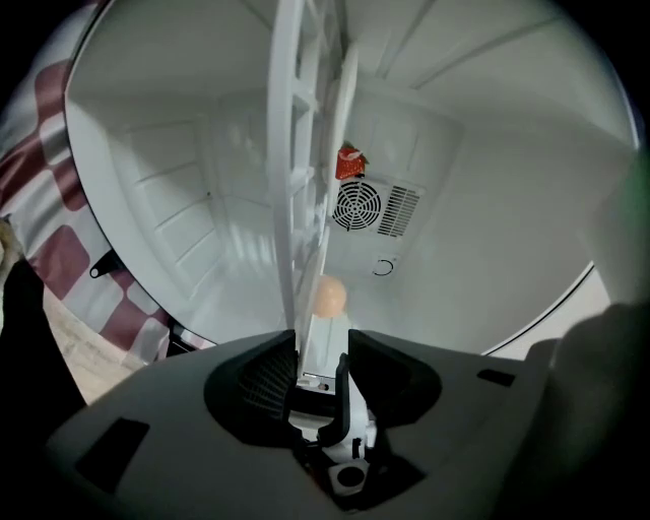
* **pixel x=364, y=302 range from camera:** 30.2 cm
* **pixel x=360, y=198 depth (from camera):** 21.4 cm
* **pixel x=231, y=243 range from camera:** 31.0 cm
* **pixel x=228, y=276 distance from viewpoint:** 30.5 cm
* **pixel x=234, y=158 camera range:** 20.3 cm
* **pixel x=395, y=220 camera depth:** 24.0 cm
